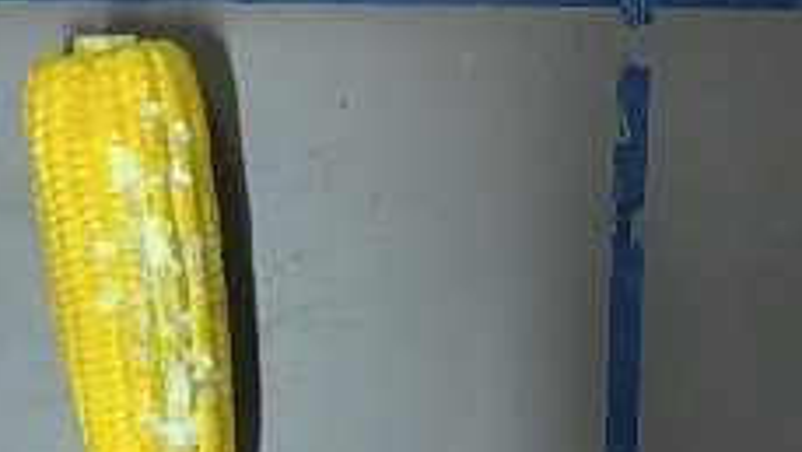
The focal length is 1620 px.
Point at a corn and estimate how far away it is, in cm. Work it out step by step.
Pixel: (113, 110)
Endpoints: (59, 349), (226, 326)
Apparent size = √((226 - 59)² + (349 - 326)²) = 169 px
True size ≈ 4.9 cm
Depth = focal length × true size / apparent size = 1620 × 4.9 / 169 = 47.0 cm
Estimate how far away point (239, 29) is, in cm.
49.1
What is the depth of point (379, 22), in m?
0.490
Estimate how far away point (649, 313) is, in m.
0.503
